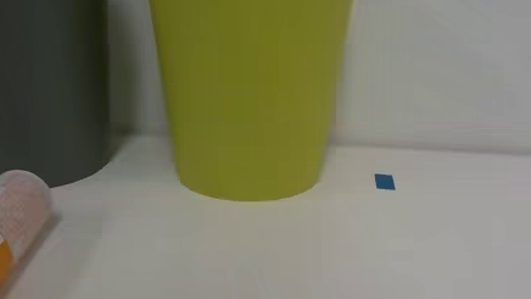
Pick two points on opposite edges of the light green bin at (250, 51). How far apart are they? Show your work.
Actual size ≈ 16.4 cm
Opposite edges: (161, 66), (339, 66)
Apparent size = 339 − 161 = 178 px
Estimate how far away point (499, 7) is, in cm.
51.0
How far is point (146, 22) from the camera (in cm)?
55.8
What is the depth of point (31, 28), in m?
0.41
